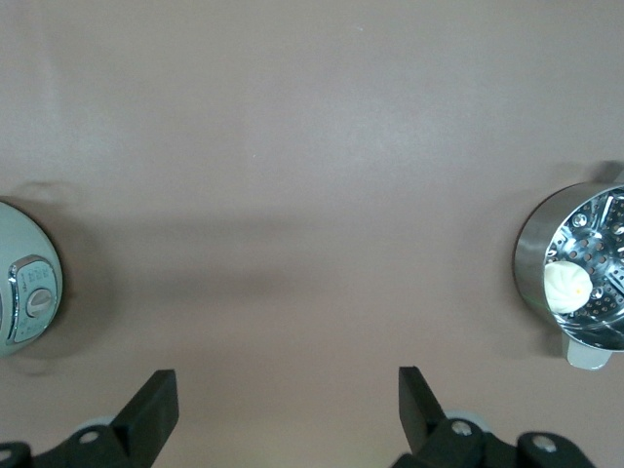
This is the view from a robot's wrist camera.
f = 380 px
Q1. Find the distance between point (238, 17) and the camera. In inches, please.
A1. 20.7 inches.

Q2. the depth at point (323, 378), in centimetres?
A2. 62.1 centimetres.

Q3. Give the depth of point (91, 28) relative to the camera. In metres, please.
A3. 0.531 metres.

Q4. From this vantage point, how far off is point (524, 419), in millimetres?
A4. 631 millimetres.

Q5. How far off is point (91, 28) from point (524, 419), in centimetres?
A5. 91.0 centimetres.

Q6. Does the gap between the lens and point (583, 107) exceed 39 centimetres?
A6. Yes.

